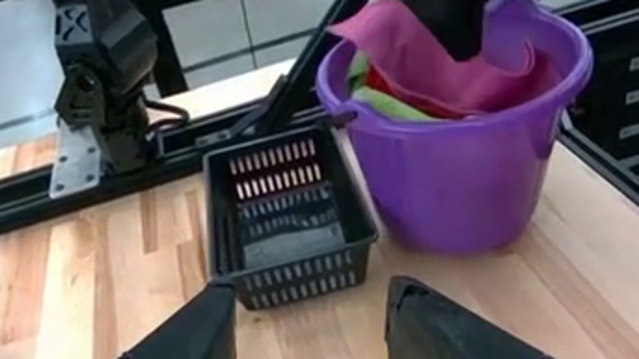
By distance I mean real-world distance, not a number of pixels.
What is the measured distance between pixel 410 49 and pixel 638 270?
8.10 inches

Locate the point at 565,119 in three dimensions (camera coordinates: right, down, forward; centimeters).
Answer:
(21.0, -5.1, 54.5)

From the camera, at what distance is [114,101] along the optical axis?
517mm

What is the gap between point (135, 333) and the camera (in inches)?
16.82

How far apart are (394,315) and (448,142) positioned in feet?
0.840

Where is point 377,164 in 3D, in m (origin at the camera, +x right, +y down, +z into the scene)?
(0.036, -0.009, 0.390)

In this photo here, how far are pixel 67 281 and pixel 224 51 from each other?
8.017 ft

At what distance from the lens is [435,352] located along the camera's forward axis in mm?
83

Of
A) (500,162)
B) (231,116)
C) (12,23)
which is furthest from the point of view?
(12,23)

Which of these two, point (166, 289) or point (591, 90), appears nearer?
point (166, 289)

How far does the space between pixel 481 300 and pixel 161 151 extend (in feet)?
1.122

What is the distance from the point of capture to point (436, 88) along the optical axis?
416 mm

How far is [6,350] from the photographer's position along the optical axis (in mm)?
432

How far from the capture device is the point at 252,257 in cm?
46.9

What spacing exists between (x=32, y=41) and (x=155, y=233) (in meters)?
3.271

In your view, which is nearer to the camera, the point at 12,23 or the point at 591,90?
the point at 591,90

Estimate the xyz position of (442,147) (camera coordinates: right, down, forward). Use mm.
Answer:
(68, -18, 351)

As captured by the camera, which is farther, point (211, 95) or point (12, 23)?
point (12, 23)

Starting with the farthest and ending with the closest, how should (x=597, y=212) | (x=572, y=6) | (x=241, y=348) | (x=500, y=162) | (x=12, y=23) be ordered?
(x=12, y=23) > (x=572, y=6) > (x=597, y=212) > (x=241, y=348) > (x=500, y=162)

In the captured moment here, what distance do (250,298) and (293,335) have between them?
0.038 meters

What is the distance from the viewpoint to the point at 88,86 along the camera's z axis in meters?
0.495

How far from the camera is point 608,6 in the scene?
2.182 feet

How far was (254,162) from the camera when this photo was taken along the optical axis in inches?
20.17
